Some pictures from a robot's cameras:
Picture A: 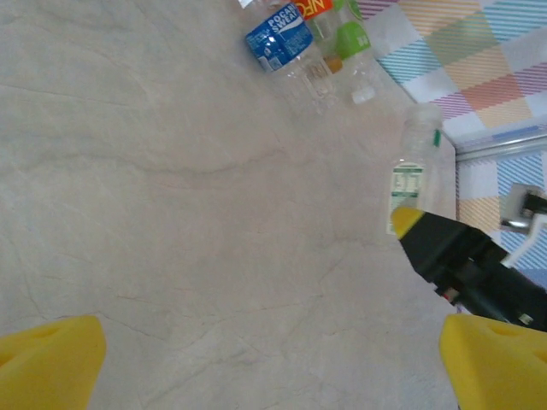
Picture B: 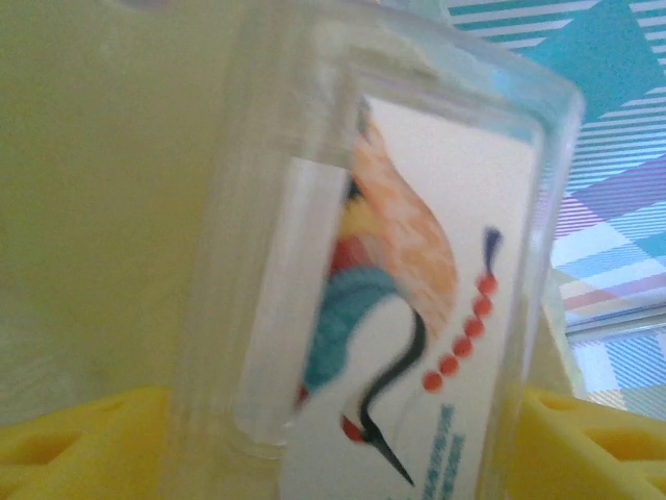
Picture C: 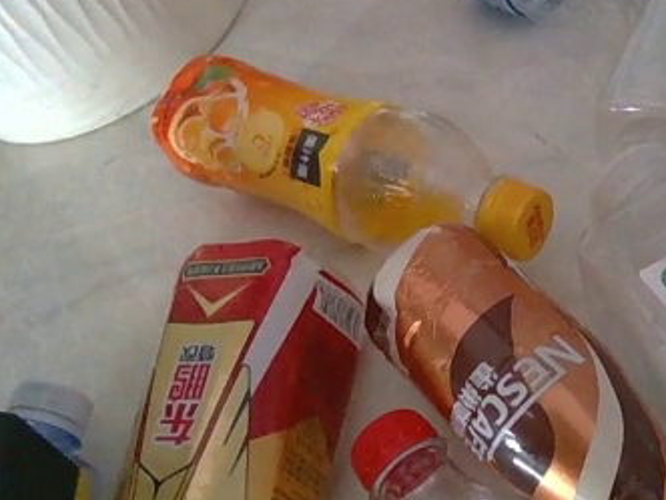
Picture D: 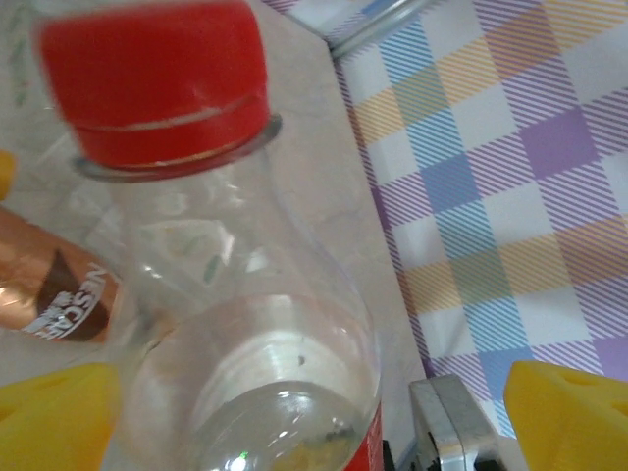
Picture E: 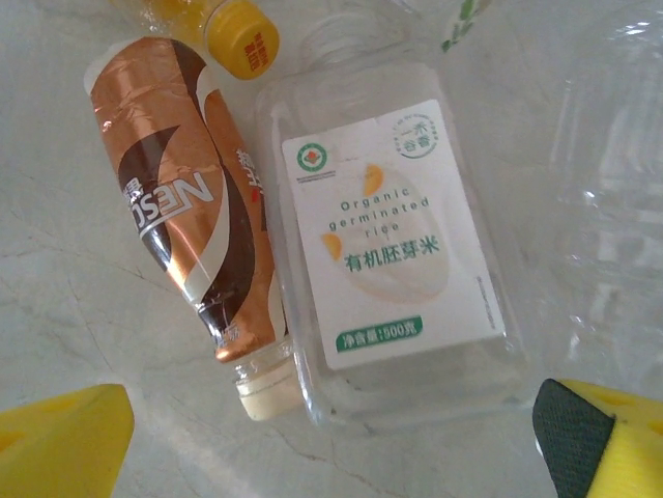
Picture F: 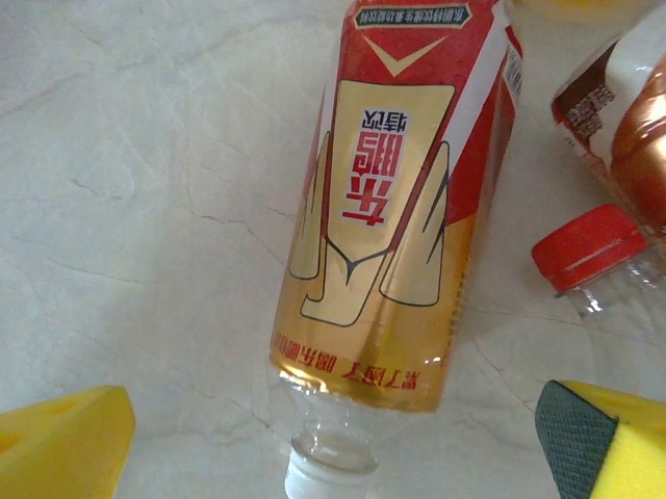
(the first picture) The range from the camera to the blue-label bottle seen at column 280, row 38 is 13.8 inches.
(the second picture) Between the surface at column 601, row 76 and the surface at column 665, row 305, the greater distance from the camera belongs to the surface at column 665, row 305.
